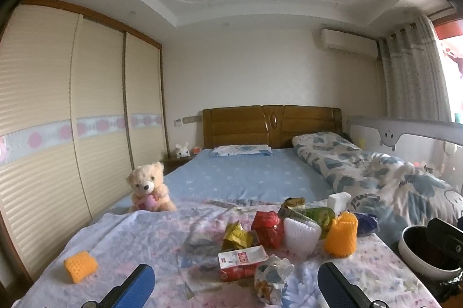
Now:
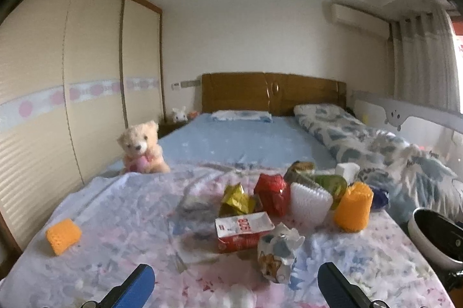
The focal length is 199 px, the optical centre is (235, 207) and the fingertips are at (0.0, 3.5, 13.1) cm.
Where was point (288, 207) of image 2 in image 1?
[282, 240]
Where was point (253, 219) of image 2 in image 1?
[251, 252]
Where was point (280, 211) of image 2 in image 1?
[274, 244]
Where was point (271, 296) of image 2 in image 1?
out of view
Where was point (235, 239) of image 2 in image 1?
[235, 270]
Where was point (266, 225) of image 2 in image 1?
[262, 257]
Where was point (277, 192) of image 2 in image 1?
[271, 227]
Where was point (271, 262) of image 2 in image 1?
[265, 287]
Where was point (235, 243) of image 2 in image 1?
[235, 273]
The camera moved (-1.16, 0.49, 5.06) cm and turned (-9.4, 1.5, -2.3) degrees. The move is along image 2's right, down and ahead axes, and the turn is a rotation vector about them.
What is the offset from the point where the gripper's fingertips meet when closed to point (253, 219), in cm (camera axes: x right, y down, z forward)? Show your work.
Same point in image 1: (251, 252)
Lens distortion: small
With the camera's turn undone = (251, 252) rotated by (9.4, -1.5, 2.3) degrees = (244, 219)
Shift in x = 244 − 253 = -9 px, too small to triangulate
Depth ≈ 30.7 cm
Right of the camera ≈ 2.9 cm
Down from the camera ≈ 1.7 cm
Offset = (right, down, depth) − fingertips = (2.9, 1.7, 30.7) − (0.0, 3.5, 13.1) = (2.9, -1.8, 17.6) cm
Between the fingers? no
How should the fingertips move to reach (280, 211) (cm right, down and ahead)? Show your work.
Same point in image 1: (274, 244)
Lens distortion: too large to triangulate
Depth ≈ 33.0 cm
Right of the camera ≈ 7.6 cm
Down from the camera ≈ 0.6 cm
Offset = (right, down, depth) − fingertips = (7.6, 0.6, 33.0) − (0.0, 3.5, 13.1) = (7.6, -2.9, 19.9) cm
Between the fingers? no
